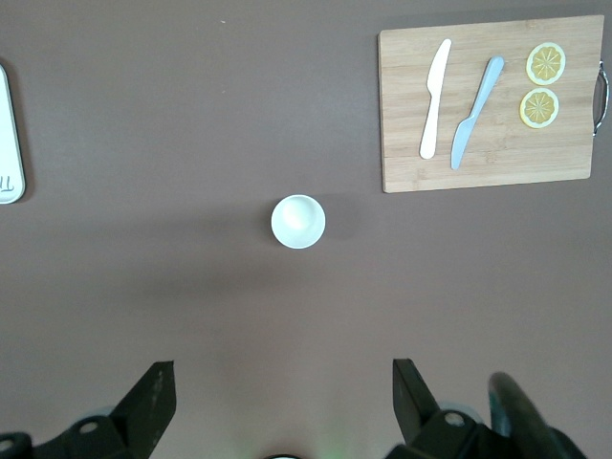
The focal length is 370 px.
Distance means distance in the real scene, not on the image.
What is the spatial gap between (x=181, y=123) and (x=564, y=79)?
59.2cm

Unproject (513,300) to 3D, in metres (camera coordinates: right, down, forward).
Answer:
(0.356, 0.121, 0.635)

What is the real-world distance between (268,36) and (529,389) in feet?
2.463

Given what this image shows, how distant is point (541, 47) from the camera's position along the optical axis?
0.552m

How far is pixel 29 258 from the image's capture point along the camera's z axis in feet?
1.973

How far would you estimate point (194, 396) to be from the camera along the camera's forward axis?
65.4 cm

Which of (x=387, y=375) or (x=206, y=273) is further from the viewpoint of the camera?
(x=387, y=375)

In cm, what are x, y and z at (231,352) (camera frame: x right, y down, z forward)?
(-13.2, 21.1, 64.0)

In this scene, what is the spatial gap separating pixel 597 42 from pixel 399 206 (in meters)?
0.379

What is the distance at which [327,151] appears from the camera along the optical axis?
1.908 feet

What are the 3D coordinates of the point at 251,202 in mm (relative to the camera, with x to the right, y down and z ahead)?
(-91, -46, 594)

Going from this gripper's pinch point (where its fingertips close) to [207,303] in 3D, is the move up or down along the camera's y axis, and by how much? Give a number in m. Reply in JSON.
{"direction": "down", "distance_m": 0.063}

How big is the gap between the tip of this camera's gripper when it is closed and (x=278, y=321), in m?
0.480

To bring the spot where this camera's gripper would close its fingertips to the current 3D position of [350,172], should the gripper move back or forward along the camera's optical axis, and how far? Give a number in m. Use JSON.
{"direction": "forward", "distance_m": 0.425}

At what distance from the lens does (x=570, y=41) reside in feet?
1.809

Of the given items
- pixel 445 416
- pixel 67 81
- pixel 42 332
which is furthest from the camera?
pixel 42 332

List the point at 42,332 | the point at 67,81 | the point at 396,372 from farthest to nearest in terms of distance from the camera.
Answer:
1. the point at 42,332
2. the point at 67,81
3. the point at 396,372

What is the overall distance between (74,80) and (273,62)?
0.302 metres

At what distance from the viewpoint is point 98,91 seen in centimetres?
55.6

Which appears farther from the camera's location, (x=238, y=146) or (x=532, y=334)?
(x=532, y=334)

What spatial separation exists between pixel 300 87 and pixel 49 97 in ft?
1.253

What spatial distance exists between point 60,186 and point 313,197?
1.315 ft

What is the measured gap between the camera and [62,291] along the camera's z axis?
0.613 m

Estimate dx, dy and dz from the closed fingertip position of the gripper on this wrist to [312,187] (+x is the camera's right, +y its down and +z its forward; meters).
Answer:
(0.017, -0.129, 0.428)

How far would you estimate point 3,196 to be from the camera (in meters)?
0.576

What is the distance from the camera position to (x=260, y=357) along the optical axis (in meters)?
0.643

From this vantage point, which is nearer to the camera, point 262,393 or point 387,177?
point 387,177
